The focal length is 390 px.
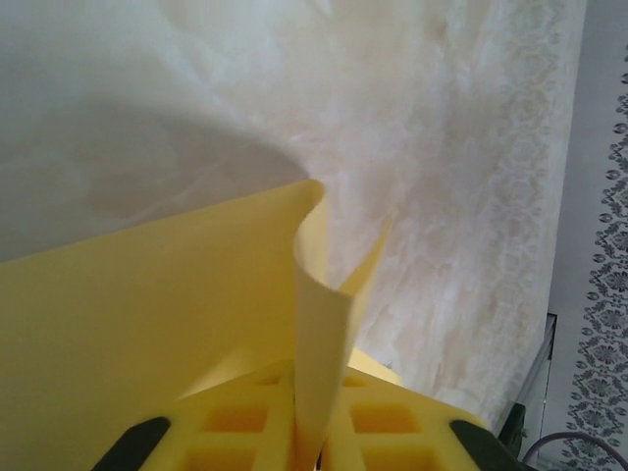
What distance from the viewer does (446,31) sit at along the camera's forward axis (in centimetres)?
17.3

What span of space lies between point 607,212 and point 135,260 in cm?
62.5

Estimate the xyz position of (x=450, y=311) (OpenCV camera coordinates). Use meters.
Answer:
(0.086, 0.044, 0.231)

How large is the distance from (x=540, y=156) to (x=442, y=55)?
23.9cm

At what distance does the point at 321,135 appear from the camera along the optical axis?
119 millimetres

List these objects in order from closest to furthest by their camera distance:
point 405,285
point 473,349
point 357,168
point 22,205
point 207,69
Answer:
point 22,205 → point 207,69 → point 357,168 → point 405,285 → point 473,349

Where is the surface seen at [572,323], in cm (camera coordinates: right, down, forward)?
(40.6, 12.9, 58.4)

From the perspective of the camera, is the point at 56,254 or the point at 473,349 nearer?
the point at 56,254

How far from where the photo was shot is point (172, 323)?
0.089m

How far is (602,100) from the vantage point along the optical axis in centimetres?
49.1

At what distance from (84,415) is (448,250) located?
0.186 metres

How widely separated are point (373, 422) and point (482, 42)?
21.2 centimetres

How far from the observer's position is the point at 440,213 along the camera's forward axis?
196mm

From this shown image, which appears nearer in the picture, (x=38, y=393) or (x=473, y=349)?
(x=38, y=393)

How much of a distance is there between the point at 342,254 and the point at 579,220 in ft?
1.807

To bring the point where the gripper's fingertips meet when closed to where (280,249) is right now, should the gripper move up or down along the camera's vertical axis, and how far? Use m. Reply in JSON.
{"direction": "up", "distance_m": 0.031}

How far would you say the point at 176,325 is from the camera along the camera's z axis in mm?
89

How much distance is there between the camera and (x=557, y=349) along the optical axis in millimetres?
609

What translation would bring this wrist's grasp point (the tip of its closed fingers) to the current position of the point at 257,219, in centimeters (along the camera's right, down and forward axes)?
(-1.4, -3.9, 1.0)

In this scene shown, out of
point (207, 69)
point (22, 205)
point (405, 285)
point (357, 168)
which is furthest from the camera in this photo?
point (405, 285)

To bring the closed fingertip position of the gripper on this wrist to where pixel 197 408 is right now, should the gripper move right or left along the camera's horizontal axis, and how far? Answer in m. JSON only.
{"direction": "left", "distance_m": 0.020}

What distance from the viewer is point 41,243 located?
0.067m

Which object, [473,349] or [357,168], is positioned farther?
[473,349]

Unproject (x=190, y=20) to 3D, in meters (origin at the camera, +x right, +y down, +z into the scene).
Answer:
(-0.025, -0.047, 0.082)

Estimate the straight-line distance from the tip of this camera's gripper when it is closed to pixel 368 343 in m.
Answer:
0.072

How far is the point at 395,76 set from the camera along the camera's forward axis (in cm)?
14.6

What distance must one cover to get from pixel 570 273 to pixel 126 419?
647 mm
